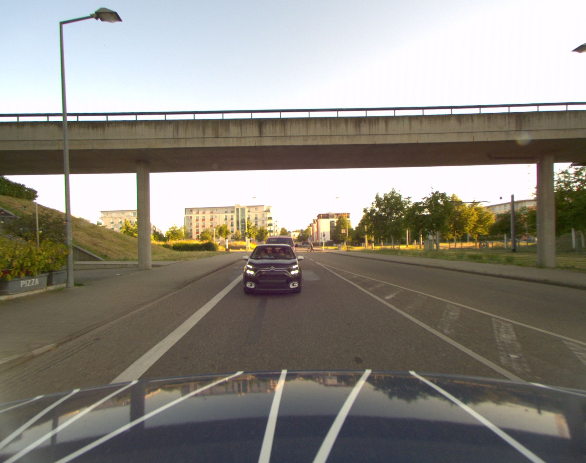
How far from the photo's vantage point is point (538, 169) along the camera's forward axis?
1350 cm

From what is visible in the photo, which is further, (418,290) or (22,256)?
(418,290)

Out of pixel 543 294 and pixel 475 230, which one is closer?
pixel 543 294

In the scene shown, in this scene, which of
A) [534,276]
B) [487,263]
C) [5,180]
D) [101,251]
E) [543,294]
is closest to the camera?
[543,294]

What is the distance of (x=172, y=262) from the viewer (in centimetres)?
1736

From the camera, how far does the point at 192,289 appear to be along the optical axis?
28.5 ft

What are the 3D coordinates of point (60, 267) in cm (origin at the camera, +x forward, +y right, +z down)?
(734, -718, 113)

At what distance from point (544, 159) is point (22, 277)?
866 inches

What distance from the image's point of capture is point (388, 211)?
97.8 feet

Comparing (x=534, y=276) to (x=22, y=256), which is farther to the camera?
(x=534, y=276)

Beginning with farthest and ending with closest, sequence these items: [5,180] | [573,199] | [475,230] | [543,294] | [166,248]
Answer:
[475,230] > [166,248] > [573,199] > [5,180] > [543,294]

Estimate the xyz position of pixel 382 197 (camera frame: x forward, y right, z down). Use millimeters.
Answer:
(31725, 11047, -4171)

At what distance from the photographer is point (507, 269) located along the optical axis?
13550mm

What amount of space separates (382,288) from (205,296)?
5887mm

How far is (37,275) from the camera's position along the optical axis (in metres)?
6.59

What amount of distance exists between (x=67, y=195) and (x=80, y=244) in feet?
46.2

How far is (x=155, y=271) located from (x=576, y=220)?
34.8 meters

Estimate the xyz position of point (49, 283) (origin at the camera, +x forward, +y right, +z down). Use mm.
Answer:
(7187, -7393, 1584)

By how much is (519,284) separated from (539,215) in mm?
6001

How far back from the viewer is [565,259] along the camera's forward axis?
19713 millimetres

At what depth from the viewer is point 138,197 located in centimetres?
1225

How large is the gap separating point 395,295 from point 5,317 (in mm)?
9678

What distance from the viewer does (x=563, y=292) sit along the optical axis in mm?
8338
